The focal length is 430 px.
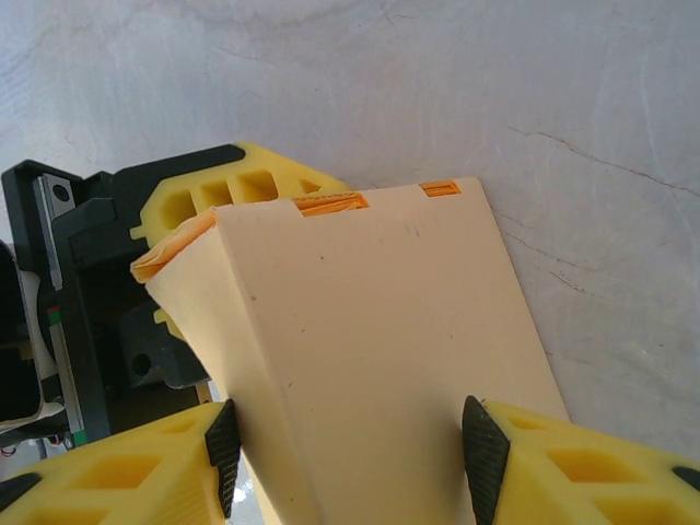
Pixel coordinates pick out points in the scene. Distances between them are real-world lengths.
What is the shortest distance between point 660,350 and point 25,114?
0.494m

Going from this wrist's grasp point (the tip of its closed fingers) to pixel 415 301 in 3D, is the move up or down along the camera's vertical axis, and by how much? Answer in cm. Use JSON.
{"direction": "up", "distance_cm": 2.6}

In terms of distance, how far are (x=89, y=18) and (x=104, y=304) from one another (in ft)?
0.874

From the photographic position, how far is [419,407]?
9.4 cm

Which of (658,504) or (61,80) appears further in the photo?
(61,80)

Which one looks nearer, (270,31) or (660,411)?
(660,411)

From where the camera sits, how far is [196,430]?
76mm

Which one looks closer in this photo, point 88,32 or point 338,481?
point 338,481

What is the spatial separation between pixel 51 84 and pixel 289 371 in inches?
15.20

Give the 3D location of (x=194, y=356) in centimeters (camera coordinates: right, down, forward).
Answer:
(-4.0, 2.5, 11.4)

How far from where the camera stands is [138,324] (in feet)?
0.388

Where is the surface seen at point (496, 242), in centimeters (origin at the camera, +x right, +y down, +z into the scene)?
(4.9, -0.7, 13.8)

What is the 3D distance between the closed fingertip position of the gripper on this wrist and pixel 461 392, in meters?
0.029

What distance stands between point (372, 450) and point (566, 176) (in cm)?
9.8

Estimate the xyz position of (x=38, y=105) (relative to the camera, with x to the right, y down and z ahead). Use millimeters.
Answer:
(-264, -137, 367)

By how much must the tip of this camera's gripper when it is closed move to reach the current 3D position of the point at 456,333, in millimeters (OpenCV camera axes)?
(27, -17, 18)

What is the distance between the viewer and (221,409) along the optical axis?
0.275ft

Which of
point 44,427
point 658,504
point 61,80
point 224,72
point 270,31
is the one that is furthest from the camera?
point 61,80

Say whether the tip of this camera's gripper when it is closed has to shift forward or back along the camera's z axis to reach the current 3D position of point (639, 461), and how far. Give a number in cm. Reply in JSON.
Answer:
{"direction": "back", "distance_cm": 2.9}

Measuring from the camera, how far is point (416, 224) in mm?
113

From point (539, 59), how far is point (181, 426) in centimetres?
13.6

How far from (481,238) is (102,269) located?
11.4 cm

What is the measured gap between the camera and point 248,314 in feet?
0.254

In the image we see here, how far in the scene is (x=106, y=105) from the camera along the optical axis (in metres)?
0.294

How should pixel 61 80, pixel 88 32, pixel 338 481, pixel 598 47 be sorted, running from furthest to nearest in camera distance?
pixel 61 80 > pixel 88 32 > pixel 598 47 > pixel 338 481

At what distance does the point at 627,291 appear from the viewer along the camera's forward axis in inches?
4.85

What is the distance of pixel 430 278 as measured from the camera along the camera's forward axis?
0.110 metres
